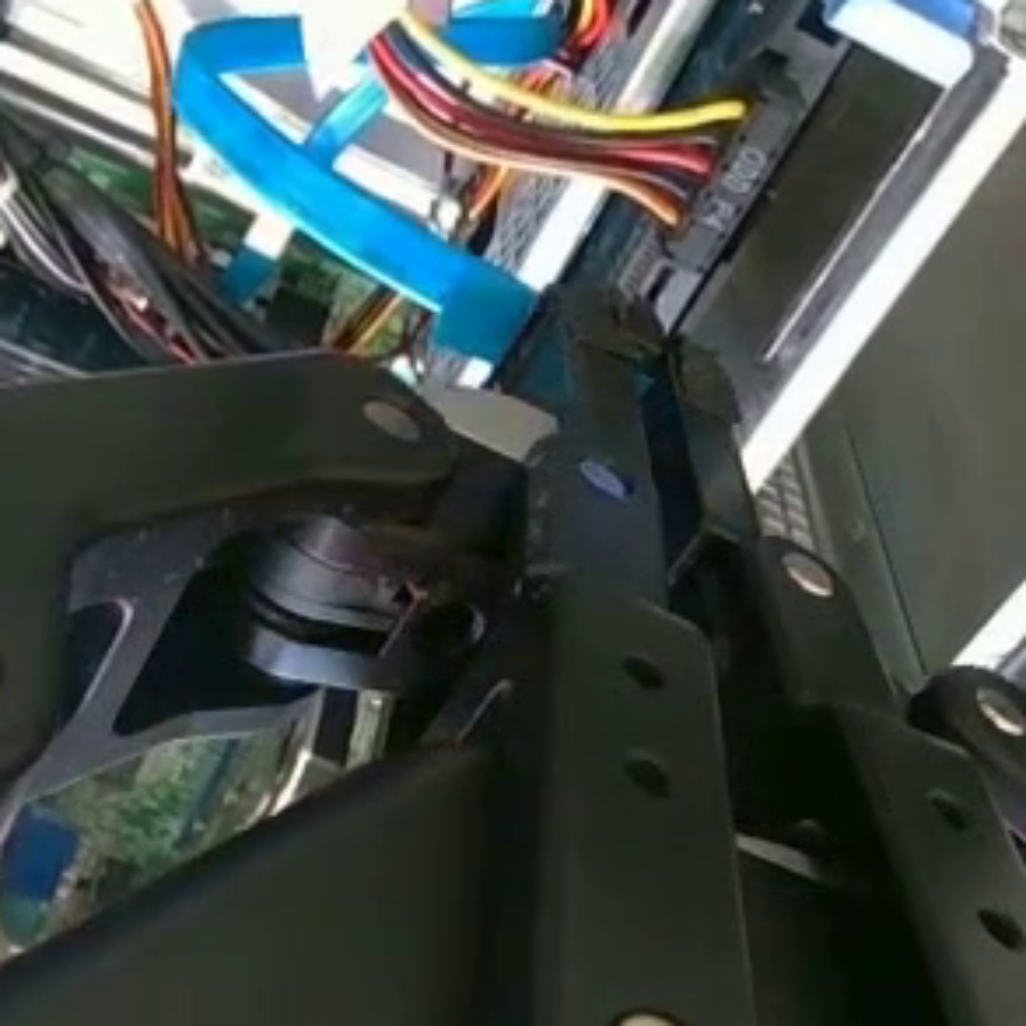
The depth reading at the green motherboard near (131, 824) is 44.1 centimetres.
